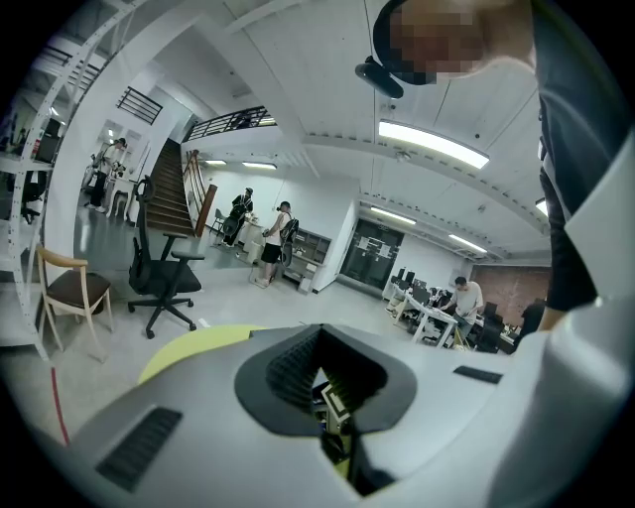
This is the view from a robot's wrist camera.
Judging from the image, how far is point (299, 154) from point (206, 166)? In meters, please. Digits only. 4.09
Guess how far point (206, 166) is from the lens. In meters, please. Digits only. 4.27
Give me the direct distance from point (273, 308) to point (328, 260). In meters, please. Digits only. 1.60
Distance of point (193, 232) from the lens? In meters, please. Digits only. 2.70
